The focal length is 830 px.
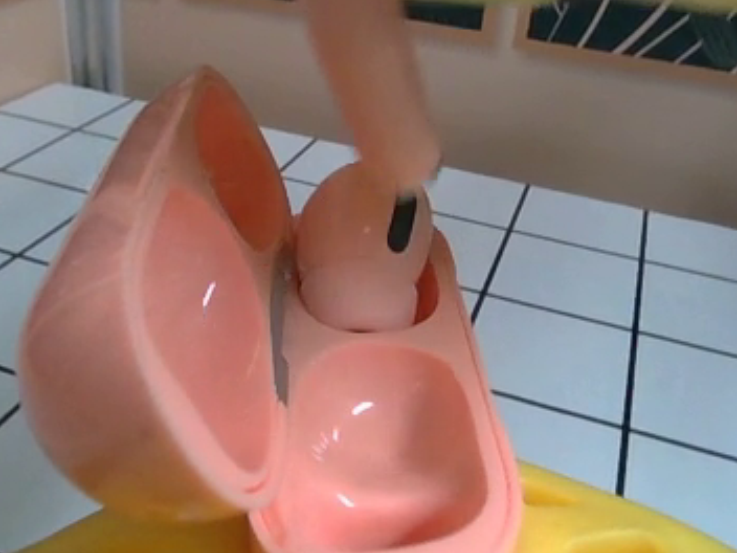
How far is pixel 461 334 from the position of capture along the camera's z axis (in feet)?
0.28

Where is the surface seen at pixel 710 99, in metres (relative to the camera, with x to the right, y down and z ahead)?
(0.294, -0.152, 0.703)

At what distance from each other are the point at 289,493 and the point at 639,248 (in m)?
0.61

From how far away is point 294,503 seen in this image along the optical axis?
68mm

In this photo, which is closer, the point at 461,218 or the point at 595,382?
the point at 595,382

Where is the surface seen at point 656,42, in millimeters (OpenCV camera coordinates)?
(247, -200, 697)

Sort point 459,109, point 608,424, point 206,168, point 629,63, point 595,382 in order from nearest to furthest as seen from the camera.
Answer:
point 206,168, point 608,424, point 595,382, point 629,63, point 459,109

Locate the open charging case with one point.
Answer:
[313, 407]

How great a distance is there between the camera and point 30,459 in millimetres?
403

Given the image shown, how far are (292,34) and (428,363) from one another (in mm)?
765

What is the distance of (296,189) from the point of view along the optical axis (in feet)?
2.21

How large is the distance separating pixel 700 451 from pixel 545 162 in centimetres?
37.8

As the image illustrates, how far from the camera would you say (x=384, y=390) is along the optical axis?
79 millimetres

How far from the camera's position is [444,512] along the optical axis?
0.229 feet

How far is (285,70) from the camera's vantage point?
818 mm

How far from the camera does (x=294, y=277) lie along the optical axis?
9.1 centimetres

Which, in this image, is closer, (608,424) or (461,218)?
(608,424)

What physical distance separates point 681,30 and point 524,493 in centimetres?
69.5
